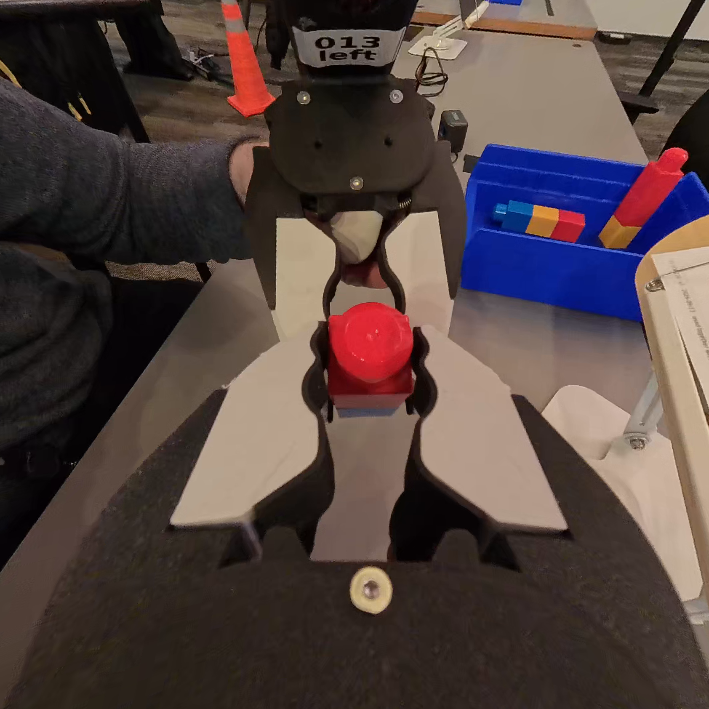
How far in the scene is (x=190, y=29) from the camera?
3.501 metres

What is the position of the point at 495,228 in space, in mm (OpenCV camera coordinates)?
(231, -205, 542)

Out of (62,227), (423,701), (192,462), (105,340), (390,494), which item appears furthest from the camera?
(105,340)

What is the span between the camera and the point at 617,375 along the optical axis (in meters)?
0.382

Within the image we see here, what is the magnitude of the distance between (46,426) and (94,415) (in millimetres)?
60

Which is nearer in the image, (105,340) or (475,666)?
(475,666)

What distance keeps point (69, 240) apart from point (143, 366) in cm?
15.6

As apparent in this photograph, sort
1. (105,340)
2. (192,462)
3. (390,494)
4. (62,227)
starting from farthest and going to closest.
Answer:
1. (105,340)
2. (62,227)
3. (390,494)
4. (192,462)

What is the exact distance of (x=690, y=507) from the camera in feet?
0.507

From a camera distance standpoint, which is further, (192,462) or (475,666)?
(192,462)

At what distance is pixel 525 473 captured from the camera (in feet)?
0.227

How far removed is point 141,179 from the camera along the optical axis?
0.334m

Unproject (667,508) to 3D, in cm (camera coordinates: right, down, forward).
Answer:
(28.6, 14.0, 29.5)

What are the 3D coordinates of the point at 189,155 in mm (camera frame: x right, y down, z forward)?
(-145, -177, 309)

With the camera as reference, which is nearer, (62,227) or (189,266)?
(62,227)

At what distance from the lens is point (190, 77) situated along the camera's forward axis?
281.4cm

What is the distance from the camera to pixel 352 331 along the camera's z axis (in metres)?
0.109

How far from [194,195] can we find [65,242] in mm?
155

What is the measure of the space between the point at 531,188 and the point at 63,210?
58.5 centimetres

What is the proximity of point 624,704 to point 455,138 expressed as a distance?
2.941 feet

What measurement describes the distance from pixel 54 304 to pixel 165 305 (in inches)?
5.47

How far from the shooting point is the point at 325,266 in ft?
0.493

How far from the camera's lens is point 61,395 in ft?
1.121
